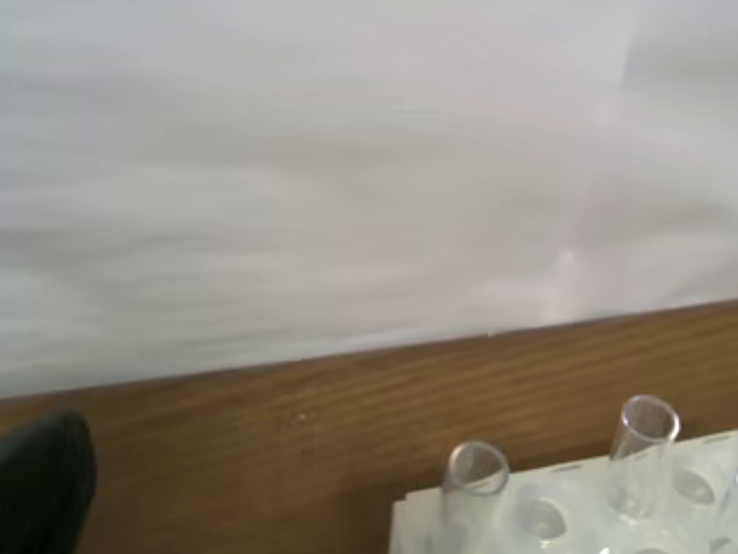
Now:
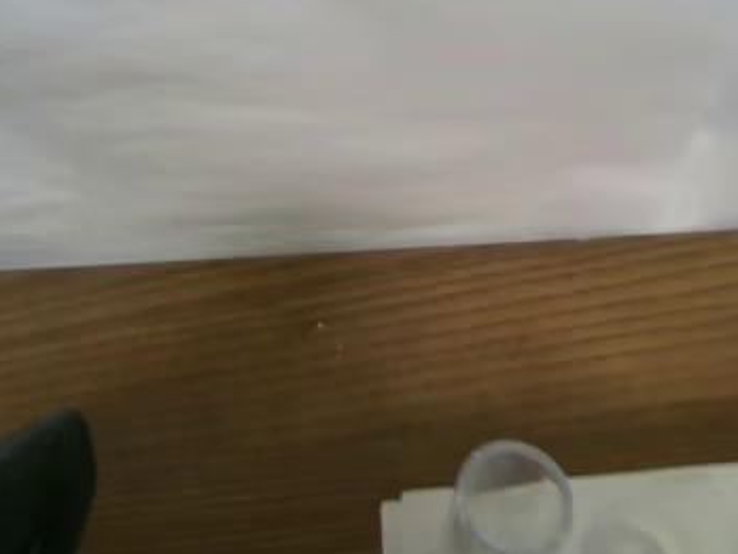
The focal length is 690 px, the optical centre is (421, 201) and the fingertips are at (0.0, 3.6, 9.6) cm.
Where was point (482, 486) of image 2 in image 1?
[460, 472]
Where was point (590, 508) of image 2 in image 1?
[516, 487]
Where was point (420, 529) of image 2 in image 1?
[419, 515]
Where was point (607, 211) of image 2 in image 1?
[505, 312]
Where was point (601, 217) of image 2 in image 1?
[501, 317]
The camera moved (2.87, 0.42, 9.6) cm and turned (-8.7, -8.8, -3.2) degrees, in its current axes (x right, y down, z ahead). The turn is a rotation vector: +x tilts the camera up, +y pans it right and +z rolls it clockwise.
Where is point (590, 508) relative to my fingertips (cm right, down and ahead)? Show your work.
Same point in image 1: (516, 487)
Lens distortion: small
With the camera's turn undone = (516, 487) rotated by (8.7, 8.8, 3.2) degrees = (606, 385)
Shift in y = 385 − 508 = -123 px
Pixels from centre = 385 − 201 = 184 px
Depth = (focal length × move down − pixels from centre × move ahead) ÷ shift = (690 × 0.42 − 184 × 9.6) ÷ (-123) = (289.8 − 1766.4) ÷ (-123) = -1476.6 ÷ (-123) = 12.0 cm
Right of the camera = (x − centre x) × depth ÷ focal length = (590 − 421) × 12.0 ÷ 690 = 2.9 cm
Down from the camera = (y − centre y) × depth ÷ focal length = (508 − 201) × 12.0 ÷ 690 = 5.3 cm
From the fingertips = (right, down, depth) − fingertips = (2.9, 5.3, 12.0) − (0.0, 3.6, 9.6) = (2.9, 1.7, 2.4) cm
Is that point where the fingertips would close? no
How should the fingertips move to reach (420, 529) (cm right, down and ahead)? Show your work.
Same point in image 1: (419, 515)
Lens distortion: small
With the camera's turn undone = (419, 515) rotated by (8.7, 8.8, 3.2) degrees = (509, 400)
Shift in y = 400 − 529 = -129 px
Pixels from centre = 400 − 201 = 199 px
Depth = (focal length × move down − pixels from centre × move ahead) ÷ shift = (690 × 0.42 − 199 × 9.6) ÷ (-129) = (289.8 − 1910.4) ÷ (-129) = -1620.6 ÷ (-129) = 12.6 cm
Right of the camera = (x − centre x) × depth ÷ focal length = (420 − 421) × 12.6 ÷ 690 = 0.0 cm
Down from the camera = (y − centre y) × depth ÷ focal length = (529 − 201) × 12.6 ÷ 690 = 6.0 cm
From the fingertips = (right, down, depth) − fingertips = (0.0, 6.0, 12.6) − (0.0, 3.6, 9.6) = (0.0, 2.4, 3.0) cm
Is that point where the fingertips would close? no
